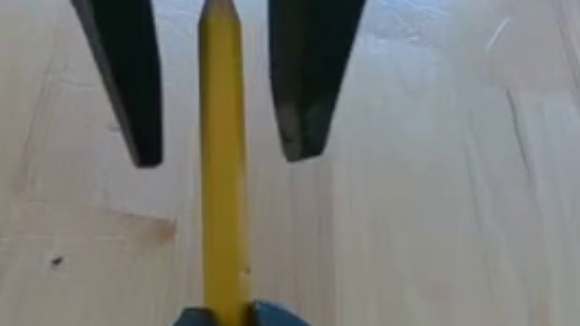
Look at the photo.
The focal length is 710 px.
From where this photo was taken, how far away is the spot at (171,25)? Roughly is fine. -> Roughly 0.25 m from the viewpoint.
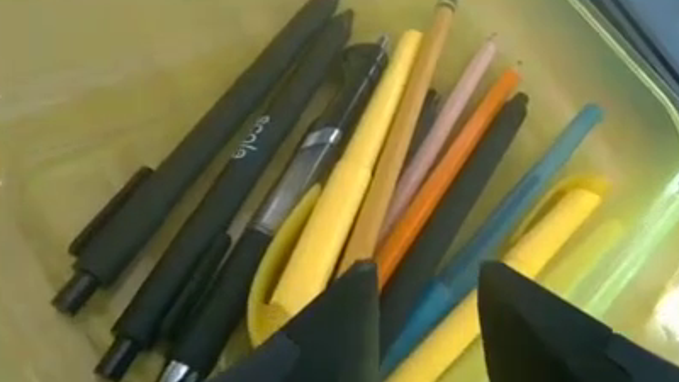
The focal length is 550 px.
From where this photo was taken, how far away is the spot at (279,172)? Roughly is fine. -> Roughly 0.16 m from the viewpoint.
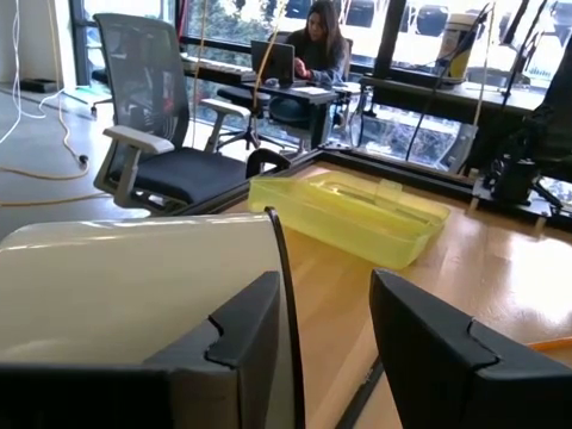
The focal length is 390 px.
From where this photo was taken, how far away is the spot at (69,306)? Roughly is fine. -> Roughly 0.12 m from the viewpoint.
